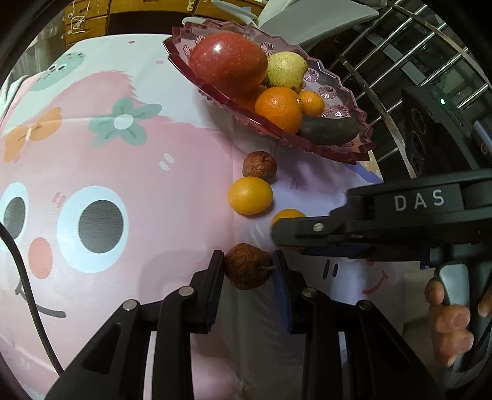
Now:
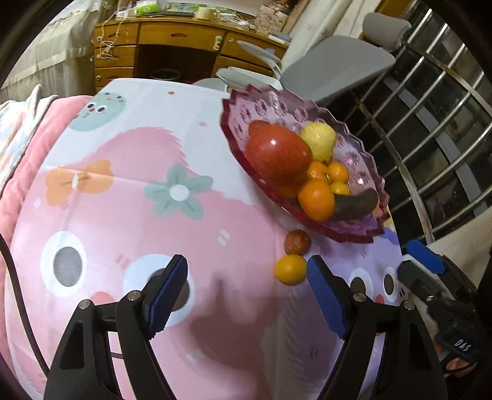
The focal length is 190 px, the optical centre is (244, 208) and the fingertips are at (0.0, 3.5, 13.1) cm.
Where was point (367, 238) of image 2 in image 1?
[347, 157]
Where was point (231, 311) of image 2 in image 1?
[173, 251]
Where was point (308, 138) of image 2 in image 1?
[272, 63]
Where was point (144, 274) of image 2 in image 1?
[78, 210]
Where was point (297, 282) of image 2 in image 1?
[259, 213]
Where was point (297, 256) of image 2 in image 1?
[257, 178]
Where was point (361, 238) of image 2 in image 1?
[339, 155]
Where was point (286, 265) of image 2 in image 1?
[241, 189]
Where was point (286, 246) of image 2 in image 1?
[244, 169]
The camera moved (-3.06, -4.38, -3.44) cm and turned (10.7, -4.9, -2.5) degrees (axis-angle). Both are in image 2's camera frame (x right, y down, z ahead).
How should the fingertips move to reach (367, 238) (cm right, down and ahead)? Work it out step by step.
In image 1: (347, 157)
Lens distortion: too large to triangulate
Depth ≈ 16.9 cm
Right of the camera ≈ 12.9 cm
Down from the camera ≈ 3.1 cm
Offset = (right, down, depth) - fingertips = (12.9, 3.1, 16.9) - (0.0, 3.5, 13.1) = (12.9, -0.4, 3.8) cm
If I closed now, would that point be between the fingertips? no
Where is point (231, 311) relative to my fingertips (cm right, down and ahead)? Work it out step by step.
In image 1: (173, 251)
Lens distortion: large, but it has little effect on this depth
Without the rotation = (173, 251) rotated by (-10.7, 4.9, 2.5) degrees = (185, 286)
Parallax in x = 185 - 231 = -46 px
Pixels from centre = 185 - 244 = -59 px
Depth = (focal length * move right - pixels from centre * move ahead) / parallax = (190 * (-3.06) - (-59) * (-3.44)) / (-46) = (-581.4 - 202.96) / (-46) = -784.36 / (-46) = 17.1 cm
Right of the camera ≈ -1.4 cm
Down from the camera ≈ 10.3 cm
Offset = (right, down, depth) - fingertips = (-1.4, 10.3, 17.1) - (0.0, 3.5, 13.1) = (-1.4, 6.8, 4.0) cm
If I closed now, would that point be between the fingertips? no
